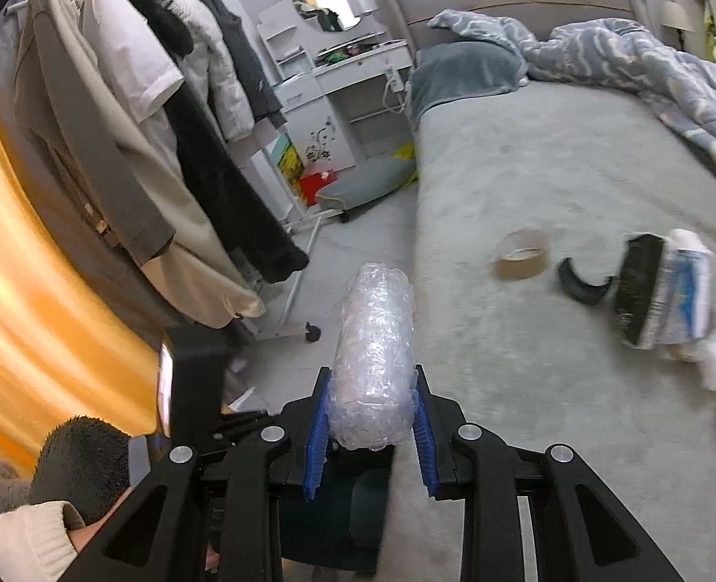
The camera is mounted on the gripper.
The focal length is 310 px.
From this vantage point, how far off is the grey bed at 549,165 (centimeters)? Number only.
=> 35.3
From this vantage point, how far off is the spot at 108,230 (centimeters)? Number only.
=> 43.9
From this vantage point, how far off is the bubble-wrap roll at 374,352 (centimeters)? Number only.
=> 10.1
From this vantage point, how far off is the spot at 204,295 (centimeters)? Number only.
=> 62.0
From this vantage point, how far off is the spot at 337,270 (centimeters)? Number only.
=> 113.7
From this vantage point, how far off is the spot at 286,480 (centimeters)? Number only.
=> 6.2
